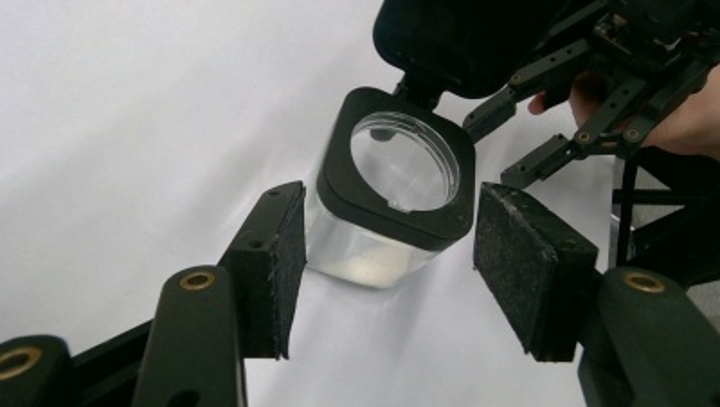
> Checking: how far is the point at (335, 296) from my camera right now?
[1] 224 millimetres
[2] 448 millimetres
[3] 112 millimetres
1
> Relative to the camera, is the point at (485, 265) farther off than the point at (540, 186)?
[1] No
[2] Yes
1
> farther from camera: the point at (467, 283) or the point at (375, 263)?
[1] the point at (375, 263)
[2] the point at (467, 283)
2
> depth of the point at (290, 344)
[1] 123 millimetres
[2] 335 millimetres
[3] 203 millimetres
3
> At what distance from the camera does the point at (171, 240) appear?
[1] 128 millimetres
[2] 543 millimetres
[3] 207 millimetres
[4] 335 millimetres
3
